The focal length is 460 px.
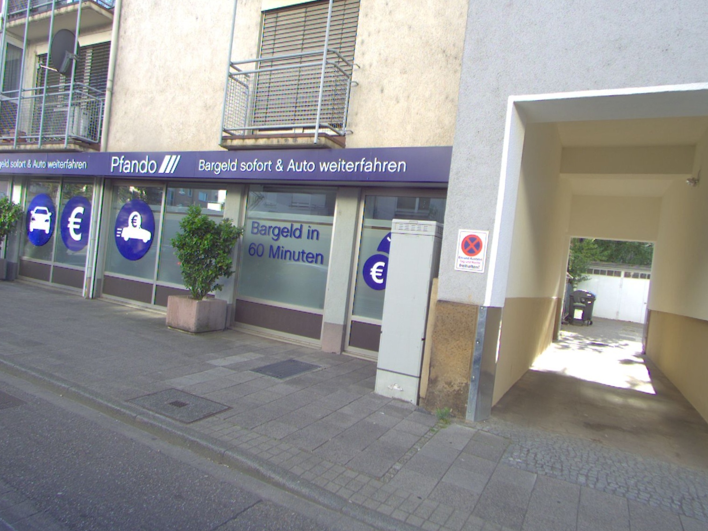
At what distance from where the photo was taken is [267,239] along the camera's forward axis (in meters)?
8.13

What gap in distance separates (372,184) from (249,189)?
8.19ft

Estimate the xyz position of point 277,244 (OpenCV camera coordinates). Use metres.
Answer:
(-1.36, -0.35, 8.22)

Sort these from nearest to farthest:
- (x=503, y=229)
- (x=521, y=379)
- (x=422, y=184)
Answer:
(x=503, y=229), (x=422, y=184), (x=521, y=379)

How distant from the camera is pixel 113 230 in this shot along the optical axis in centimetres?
976

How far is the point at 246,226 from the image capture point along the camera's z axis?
754 cm

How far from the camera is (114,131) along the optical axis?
9.58 m

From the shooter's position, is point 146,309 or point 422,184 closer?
point 422,184

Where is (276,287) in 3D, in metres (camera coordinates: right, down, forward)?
(-1.27, 0.36, 7.60)

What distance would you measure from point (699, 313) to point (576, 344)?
22.2ft

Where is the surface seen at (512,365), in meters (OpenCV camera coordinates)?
(2.12, 1.29, 6.17)

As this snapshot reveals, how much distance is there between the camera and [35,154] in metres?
10.1

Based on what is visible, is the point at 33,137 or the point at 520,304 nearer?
the point at 520,304

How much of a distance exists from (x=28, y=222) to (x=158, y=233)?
4625 mm

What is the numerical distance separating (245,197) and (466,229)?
4.53 meters

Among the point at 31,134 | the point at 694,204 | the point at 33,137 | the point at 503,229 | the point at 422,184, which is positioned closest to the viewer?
the point at 503,229

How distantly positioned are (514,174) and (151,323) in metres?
6.13

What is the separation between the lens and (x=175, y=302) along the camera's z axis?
23.9 feet

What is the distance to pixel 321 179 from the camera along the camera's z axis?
6581mm

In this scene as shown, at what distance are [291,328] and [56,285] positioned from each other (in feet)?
21.4

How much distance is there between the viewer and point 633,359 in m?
11.3

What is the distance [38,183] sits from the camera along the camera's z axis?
11469mm

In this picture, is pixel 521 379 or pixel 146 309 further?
pixel 146 309
